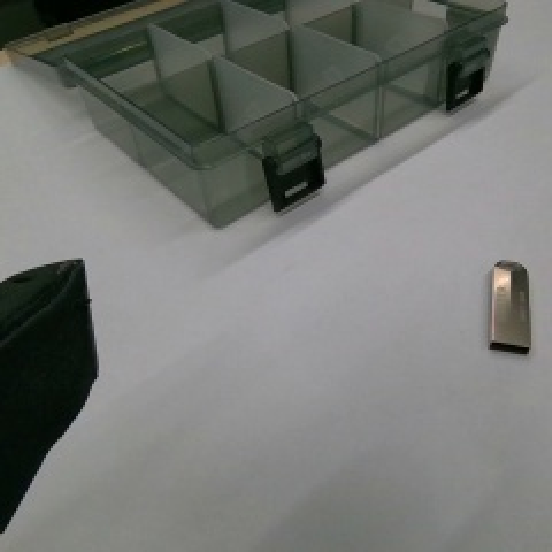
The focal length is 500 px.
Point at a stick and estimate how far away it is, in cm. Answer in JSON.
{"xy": [511, 307], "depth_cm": 17.0}
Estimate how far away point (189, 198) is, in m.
0.22
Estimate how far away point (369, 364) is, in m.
0.16
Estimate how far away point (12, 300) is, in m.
0.07
